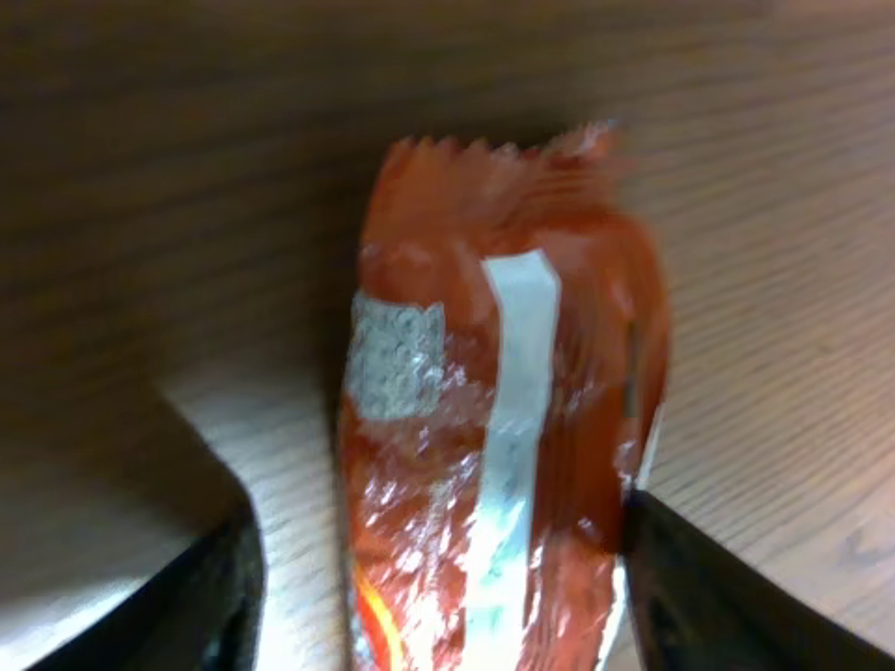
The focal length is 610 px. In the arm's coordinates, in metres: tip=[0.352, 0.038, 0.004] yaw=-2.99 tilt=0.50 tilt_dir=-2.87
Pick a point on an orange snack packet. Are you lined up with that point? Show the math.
Orange snack packet: pixel (509, 362)
Where the gripper would land: (422, 555)
Gap right in the picture ≈ 0.010 m
Gap up in the picture ≈ 0.033 m
Picture right, in the arm's axes = (cos(yaw), sin(yaw)) = (cos(-2.99), sin(-2.99)) = (-0.989, -0.151)
Picture up, in the arm's axes = (-sin(yaw), cos(yaw)) = (0.151, -0.989)
Move = gap right · picture right + gap up · picture up = 0.010 · (-0.989, -0.151) + 0.033 · (0.151, -0.989) = (-0.005, -0.034) m
New position = tip + move = (0.352, 0.038) + (-0.005, -0.034) = (0.347, 0.004) m
Length of the move = √((-0.005)² + (-0.034)²) = 0.034 m
Lined up (within 0.02 m)? 0.034 ≥ 0.02, so no
